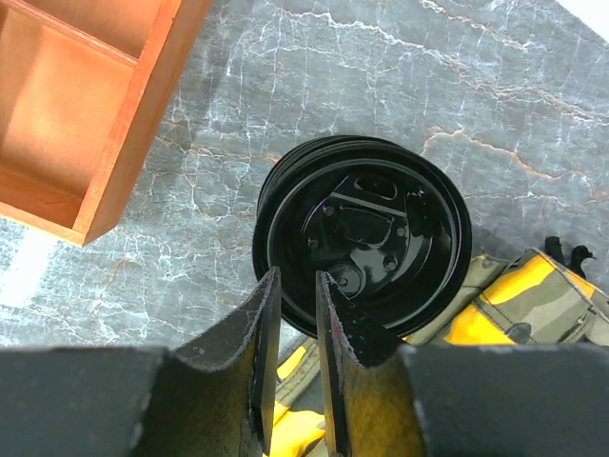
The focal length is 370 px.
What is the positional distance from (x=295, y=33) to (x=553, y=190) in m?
0.199

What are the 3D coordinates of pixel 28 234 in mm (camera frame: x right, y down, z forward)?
(-162, 3, 217)

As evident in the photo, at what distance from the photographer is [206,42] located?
8.12 inches

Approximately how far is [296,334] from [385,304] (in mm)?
97

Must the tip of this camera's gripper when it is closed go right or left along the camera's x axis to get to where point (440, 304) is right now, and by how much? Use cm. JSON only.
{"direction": "right", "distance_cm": 6.4}

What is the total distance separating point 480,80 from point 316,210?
0.151m

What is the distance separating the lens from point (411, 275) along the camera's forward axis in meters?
0.171

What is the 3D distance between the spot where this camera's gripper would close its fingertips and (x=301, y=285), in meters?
0.018

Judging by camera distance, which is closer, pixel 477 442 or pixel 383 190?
pixel 477 442

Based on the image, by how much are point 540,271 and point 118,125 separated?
22.6cm

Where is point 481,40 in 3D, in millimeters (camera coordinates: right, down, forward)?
(108, -115, 224)

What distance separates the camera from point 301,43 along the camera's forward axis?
0.212m

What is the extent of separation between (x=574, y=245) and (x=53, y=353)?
1.036 feet

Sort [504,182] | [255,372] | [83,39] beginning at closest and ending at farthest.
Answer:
[255,372] < [83,39] < [504,182]

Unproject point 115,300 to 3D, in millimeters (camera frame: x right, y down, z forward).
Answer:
(-118, 45, 233)

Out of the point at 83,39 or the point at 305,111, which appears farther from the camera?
the point at 305,111

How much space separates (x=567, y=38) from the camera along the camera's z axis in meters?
0.230

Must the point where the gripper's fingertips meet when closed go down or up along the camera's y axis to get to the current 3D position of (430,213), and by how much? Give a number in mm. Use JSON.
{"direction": "up", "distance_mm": 28}

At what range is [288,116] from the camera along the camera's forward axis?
22.0 cm

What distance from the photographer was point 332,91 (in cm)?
22.0

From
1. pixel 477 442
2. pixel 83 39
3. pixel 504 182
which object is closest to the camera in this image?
pixel 477 442

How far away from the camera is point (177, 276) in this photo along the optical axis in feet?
0.768

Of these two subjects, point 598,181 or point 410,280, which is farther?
point 598,181

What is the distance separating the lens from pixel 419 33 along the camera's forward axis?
21.9 centimetres

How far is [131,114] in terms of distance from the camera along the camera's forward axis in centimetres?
16.6

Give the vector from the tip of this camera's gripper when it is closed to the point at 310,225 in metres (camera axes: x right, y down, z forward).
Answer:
(0.005, -0.023, 0.013)

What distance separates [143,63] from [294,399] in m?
0.217
